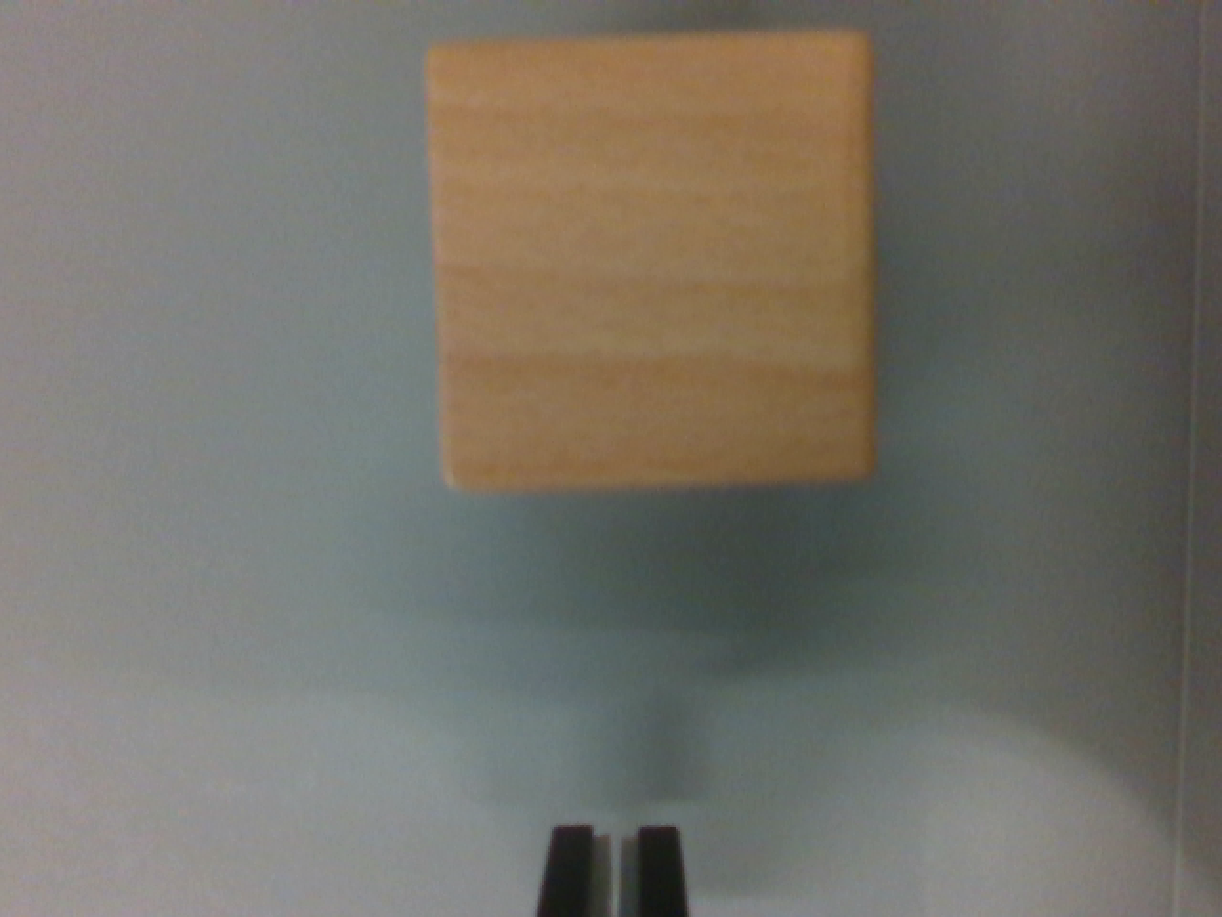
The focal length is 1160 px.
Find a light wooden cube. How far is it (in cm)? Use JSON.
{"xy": [652, 256], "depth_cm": 11.5}
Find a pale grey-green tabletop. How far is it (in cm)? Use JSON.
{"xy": [210, 574], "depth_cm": 15.9}
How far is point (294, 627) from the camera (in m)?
0.160
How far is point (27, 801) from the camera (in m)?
0.162
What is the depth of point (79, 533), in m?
0.159
